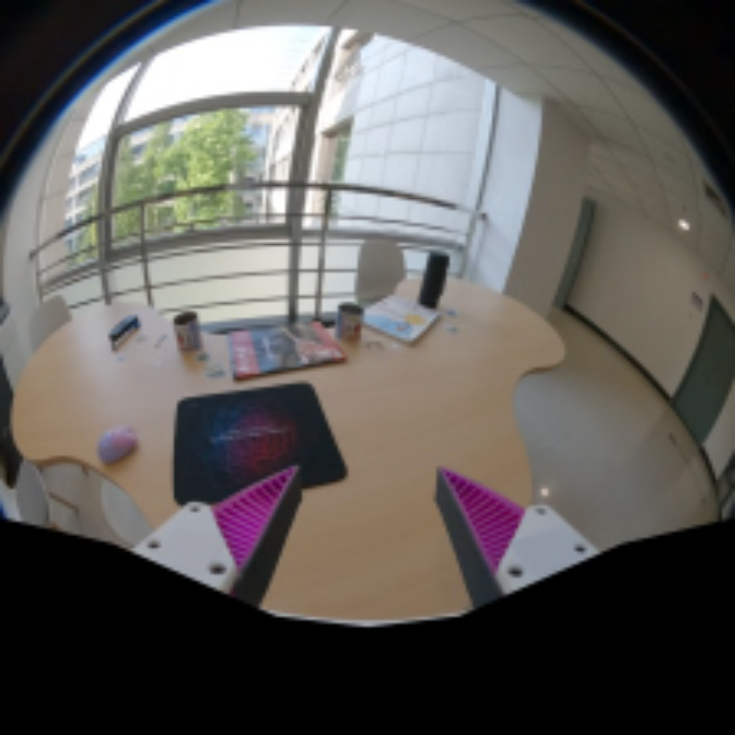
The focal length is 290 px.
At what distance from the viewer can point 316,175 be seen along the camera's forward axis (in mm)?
1638

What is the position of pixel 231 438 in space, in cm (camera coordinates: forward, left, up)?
(46.0, 24.4, -12.7)

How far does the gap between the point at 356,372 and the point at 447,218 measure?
2.057 m

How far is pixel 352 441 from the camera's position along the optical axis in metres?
0.509

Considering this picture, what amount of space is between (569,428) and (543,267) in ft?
4.829

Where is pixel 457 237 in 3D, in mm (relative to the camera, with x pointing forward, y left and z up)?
(2338, -815, 1170)

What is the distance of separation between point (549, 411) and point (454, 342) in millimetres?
1771

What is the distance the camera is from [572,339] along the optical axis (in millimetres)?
3463

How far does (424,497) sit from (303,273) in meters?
1.892

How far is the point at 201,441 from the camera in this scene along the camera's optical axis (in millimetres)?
439

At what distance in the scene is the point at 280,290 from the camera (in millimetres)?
2031

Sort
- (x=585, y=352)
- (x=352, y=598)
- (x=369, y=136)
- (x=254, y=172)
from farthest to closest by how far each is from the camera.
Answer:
(x=585, y=352), (x=369, y=136), (x=254, y=172), (x=352, y=598)

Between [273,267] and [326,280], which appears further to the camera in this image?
[326,280]

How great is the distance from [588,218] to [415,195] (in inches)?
167.54

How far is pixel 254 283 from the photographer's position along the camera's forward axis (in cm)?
190.6

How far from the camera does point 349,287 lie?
86.92 inches

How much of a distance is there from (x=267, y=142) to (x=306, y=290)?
1.175 m

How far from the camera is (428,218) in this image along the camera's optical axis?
207.5 cm

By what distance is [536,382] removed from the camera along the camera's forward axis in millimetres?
2371

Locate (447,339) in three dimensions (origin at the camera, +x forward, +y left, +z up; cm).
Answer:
(88.2, -25.2, 8.5)

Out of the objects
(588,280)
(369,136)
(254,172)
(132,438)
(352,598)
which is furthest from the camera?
(588,280)

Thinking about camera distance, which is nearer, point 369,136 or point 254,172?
point 254,172

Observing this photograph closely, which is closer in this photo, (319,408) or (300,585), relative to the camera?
(300,585)
